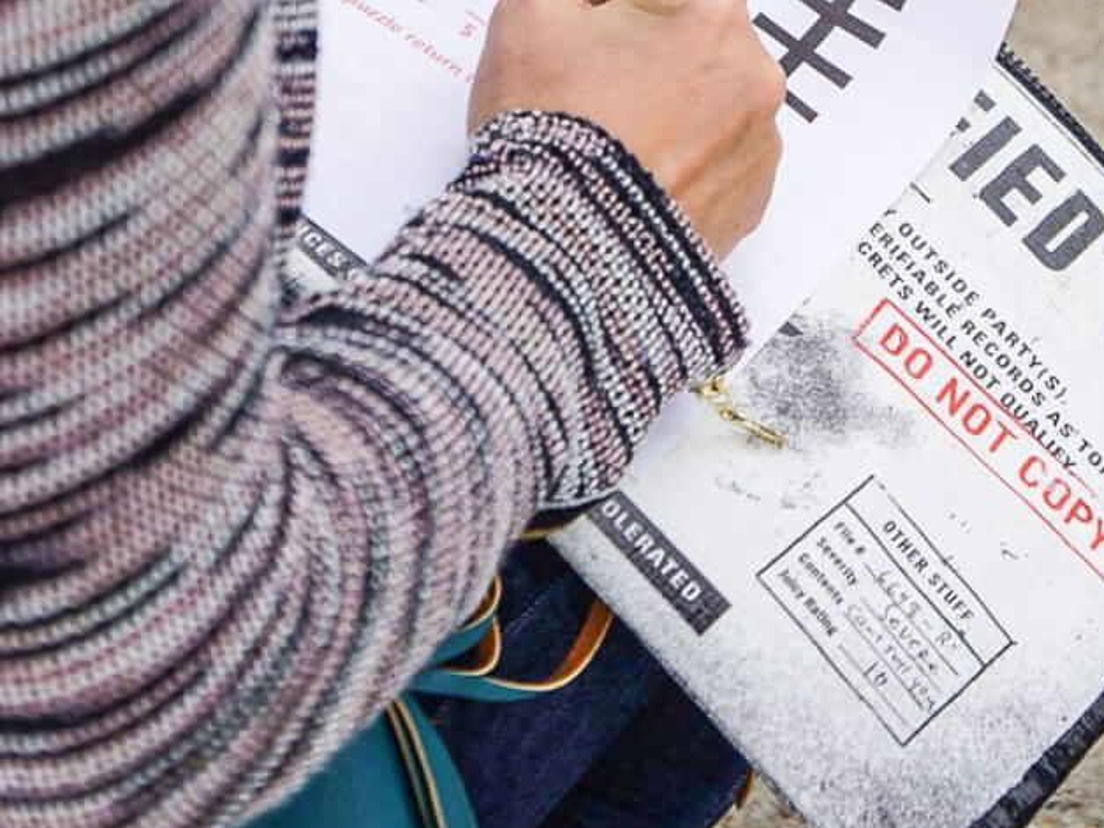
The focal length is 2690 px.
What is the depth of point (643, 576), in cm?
74.3
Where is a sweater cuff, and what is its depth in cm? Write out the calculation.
Pixel: (601, 282)
Edges: (543, 111), (648, 425)
Size in pixels = sqrt((648 - 543)^2 + (425 - 111)^2) = 331 px
Actual size: about 8.2 cm
Depth = focal length * actual size / size in pixels = 2690 * 8.2 / 331 = 66.6 cm
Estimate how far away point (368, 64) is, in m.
0.780
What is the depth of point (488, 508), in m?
0.631
